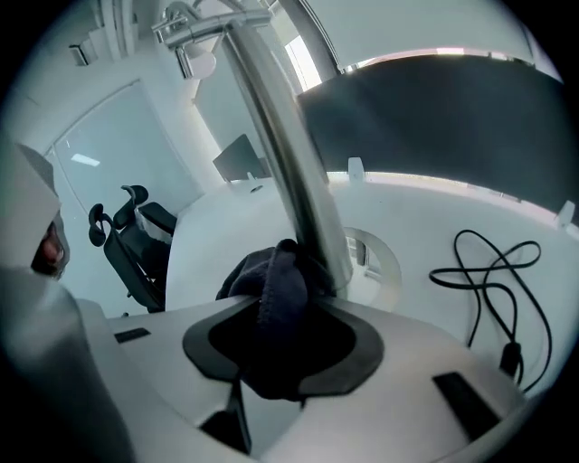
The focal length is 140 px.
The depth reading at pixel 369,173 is 32.0 cm.
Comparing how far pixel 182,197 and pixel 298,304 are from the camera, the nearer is pixel 298,304.
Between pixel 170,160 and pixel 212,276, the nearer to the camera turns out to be pixel 212,276.
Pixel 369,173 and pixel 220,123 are 131.5 cm apart.
